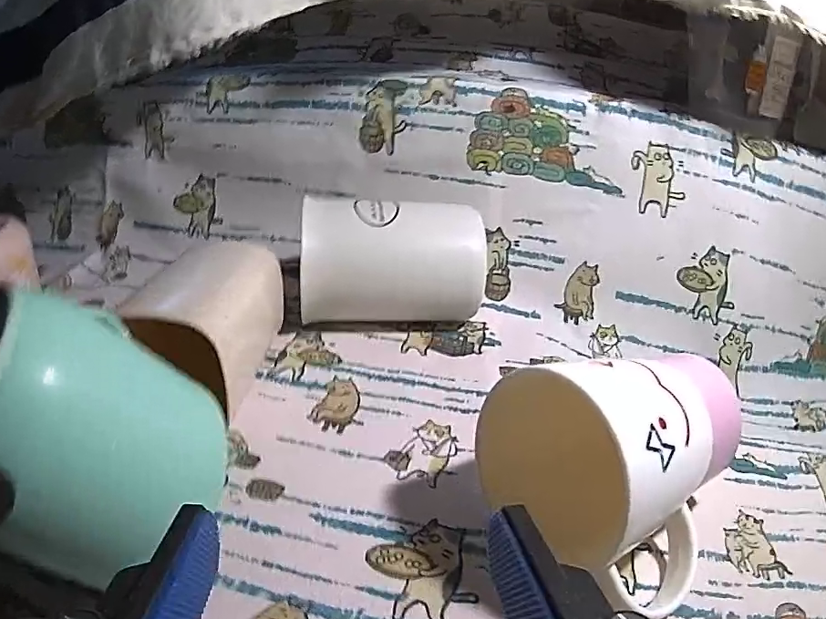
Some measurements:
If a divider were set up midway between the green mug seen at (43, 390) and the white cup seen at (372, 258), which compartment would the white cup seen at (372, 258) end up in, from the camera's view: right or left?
right
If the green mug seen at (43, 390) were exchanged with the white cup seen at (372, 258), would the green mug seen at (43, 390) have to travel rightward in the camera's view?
yes
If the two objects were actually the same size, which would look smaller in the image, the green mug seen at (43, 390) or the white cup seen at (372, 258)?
the white cup
